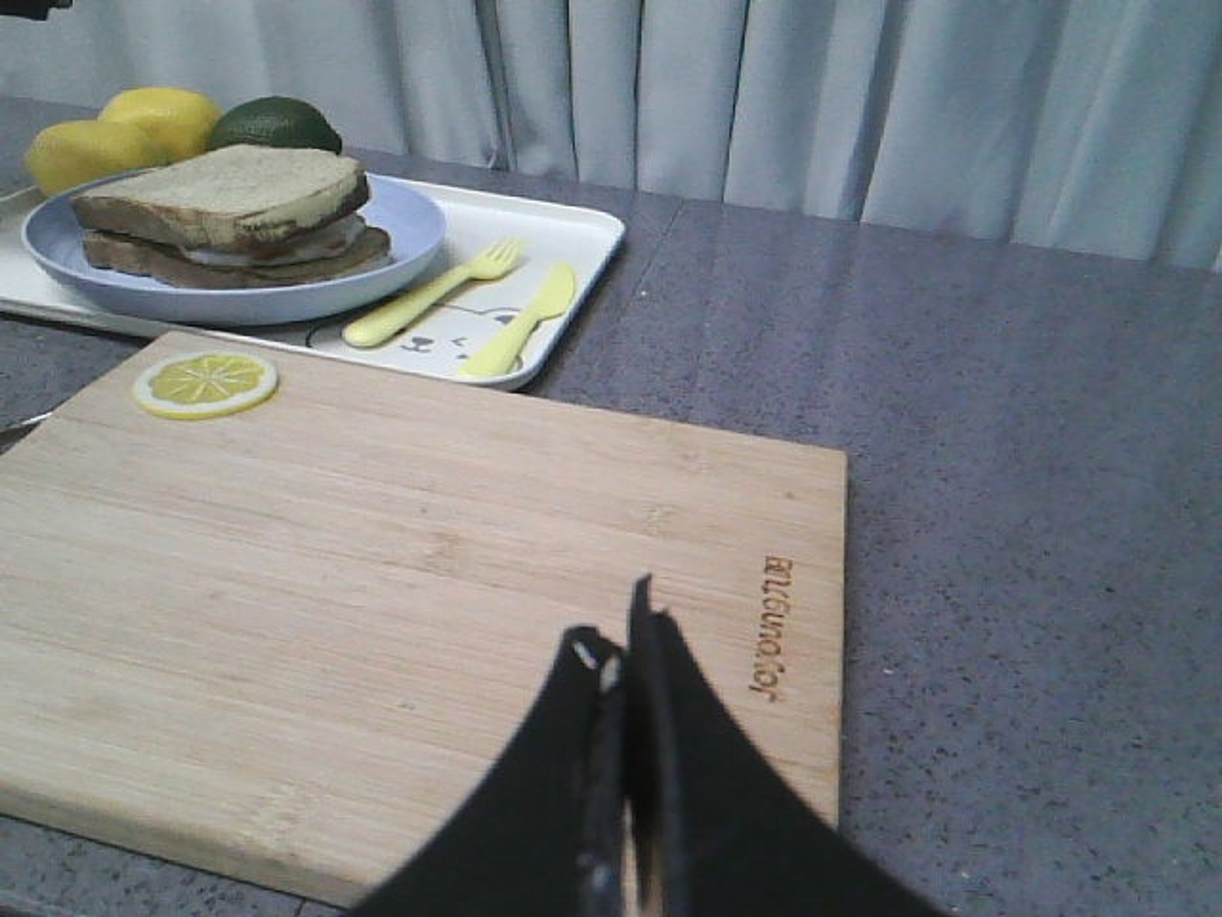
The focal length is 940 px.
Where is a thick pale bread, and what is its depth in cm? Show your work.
Pixel: (235, 199)
Edges: (73, 198), (367, 198)
Size in the image = 367 - 73 = 294 px
Real size ≈ 15.3 cm
Depth = focal length * real size / size in the image = 940 * 15.3 / 294 = 48.9 cm
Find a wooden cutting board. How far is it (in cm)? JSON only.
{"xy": [287, 612], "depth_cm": 30.7}
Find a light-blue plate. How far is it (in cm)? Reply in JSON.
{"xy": [396, 209], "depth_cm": 62.8}
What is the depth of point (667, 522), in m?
0.361
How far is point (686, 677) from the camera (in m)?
0.096
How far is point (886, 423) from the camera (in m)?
0.474
